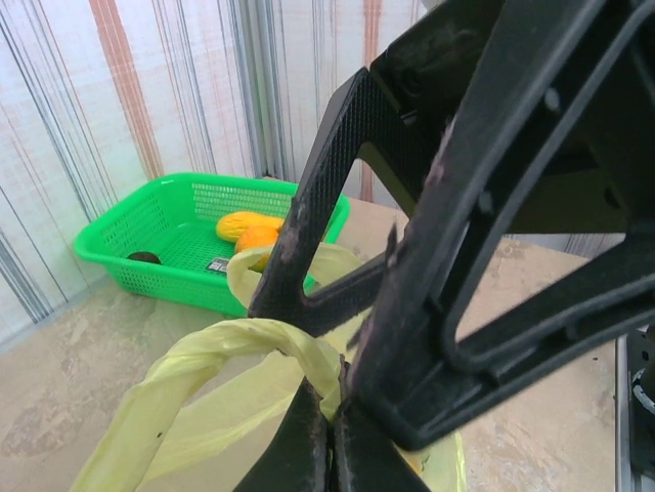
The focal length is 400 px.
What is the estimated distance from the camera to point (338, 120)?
11.4 centimetres

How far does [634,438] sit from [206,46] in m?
0.86

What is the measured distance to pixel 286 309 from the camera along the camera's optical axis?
104 mm

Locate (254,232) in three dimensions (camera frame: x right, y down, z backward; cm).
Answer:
(-10.8, -1.8, -62.8)

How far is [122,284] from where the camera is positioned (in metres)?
0.60

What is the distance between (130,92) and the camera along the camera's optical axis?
644 mm

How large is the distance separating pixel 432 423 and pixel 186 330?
0.54 metres

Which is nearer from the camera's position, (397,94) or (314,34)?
(397,94)

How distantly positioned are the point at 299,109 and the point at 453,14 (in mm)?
810

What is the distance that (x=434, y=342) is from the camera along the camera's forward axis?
0.208 ft

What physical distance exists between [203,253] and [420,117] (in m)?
0.62

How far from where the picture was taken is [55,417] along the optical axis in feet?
1.49

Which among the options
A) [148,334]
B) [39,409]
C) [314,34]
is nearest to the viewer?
[39,409]

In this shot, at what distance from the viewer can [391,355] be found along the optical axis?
2.46 inches

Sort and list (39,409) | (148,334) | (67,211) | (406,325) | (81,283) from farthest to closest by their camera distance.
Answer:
(81,283) → (67,211) → (148,334) → (39,409) → (406,325)

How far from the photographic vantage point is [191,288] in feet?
1.76

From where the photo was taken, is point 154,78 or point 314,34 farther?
point 314,34

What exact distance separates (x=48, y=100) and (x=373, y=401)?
0.66 meters

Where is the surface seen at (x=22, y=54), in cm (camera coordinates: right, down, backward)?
(-38.6, -24.1, -50.6)

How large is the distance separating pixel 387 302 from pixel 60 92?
66.0cm

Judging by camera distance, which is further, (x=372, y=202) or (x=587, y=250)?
(x=372, y=202)

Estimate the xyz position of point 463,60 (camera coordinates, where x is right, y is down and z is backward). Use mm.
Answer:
(36, -47, -102)

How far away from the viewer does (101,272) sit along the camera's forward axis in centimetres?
67.8
